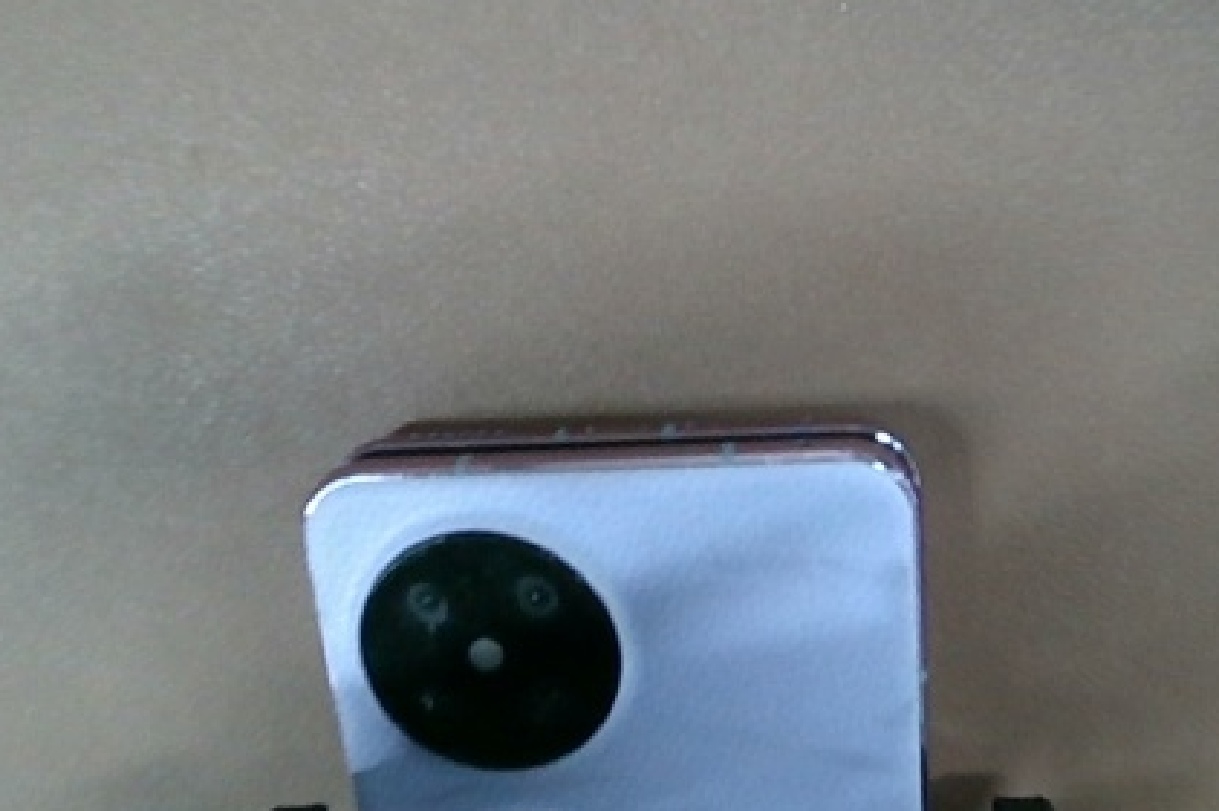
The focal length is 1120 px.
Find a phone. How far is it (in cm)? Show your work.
Position in the image: (625, 647)
Opposite edges: (345, 741), (923, 731)
Size in pixels = sqrt((923 - 345)**2 + (741 - 731)**2) = 578 px
True size ~ 7.0 cm
Depth = focal length * true size / size in pixels = 1120 * 7.0 / 578 = 13.6 cm
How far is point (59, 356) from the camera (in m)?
0.146
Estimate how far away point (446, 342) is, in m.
0.141
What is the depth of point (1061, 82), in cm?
12.6
